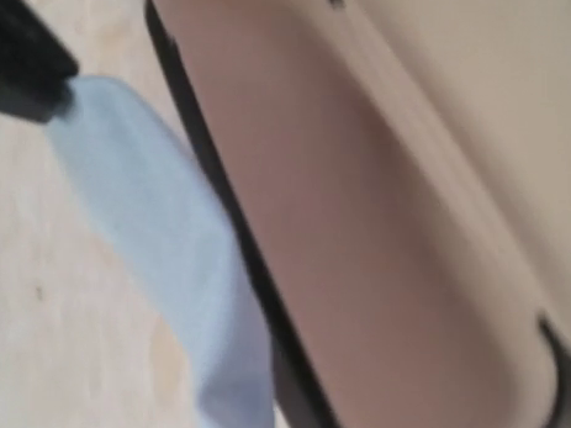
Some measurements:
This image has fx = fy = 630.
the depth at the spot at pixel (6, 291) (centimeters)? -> Close to 23.2 centimeters.
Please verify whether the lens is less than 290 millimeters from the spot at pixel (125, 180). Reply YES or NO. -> YES
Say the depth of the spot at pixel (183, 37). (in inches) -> It's 6.4 inches away.
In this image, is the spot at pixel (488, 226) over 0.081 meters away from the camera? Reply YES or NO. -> YES
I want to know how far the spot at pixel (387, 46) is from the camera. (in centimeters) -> It's roughly 18.0 centimeters from the lens.
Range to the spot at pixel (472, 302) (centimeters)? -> The spot at pixel (472, 302) sits about 14.2 centimeters away.
